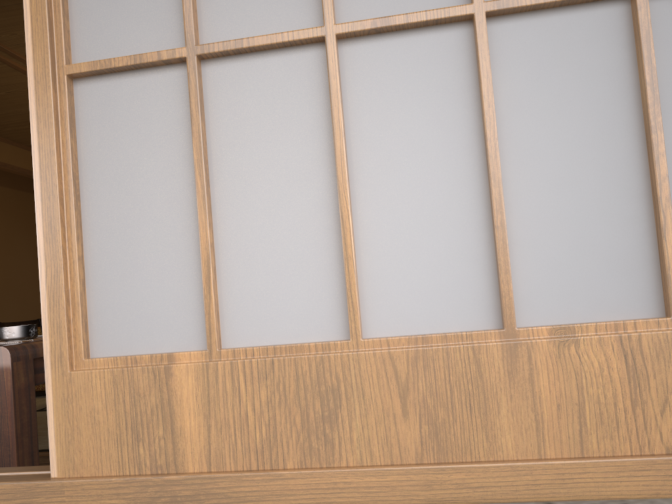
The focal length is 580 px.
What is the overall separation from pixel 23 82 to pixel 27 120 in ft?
3.42

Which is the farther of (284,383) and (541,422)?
(284,383)

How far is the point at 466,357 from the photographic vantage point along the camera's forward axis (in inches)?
19.4

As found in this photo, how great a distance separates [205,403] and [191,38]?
0.34 metres

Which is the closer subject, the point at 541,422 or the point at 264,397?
the point at 541,422

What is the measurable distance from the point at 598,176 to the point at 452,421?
136 inches

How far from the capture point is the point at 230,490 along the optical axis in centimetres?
51

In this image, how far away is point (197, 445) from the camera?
52 cm

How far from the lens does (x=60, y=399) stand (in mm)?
546

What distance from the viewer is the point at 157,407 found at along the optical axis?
531 mm

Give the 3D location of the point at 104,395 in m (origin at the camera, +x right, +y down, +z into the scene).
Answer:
(-0.21, 0.12, 0.54)

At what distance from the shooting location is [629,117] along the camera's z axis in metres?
3.40

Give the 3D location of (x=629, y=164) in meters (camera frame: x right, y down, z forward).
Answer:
(1.66, -0.56, 3.29)

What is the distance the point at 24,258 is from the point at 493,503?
8303 millimetres

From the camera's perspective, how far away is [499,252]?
50cm

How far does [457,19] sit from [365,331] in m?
3.37

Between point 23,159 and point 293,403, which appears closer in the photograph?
point 293,403

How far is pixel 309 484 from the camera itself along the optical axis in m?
0.50

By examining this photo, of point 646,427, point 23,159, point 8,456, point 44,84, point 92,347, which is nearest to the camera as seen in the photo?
point 646,427

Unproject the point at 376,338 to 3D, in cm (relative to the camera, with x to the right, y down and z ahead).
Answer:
(4, 7, 52)

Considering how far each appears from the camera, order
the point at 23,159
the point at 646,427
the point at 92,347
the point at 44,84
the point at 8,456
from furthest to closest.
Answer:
1. the point at 23,159
2. the point at 92,347
3. the point at 8,456
4. the point at 44,84
5. the point at 646,427

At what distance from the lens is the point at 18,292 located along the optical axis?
7445 millimetres

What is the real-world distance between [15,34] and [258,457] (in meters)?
4.43
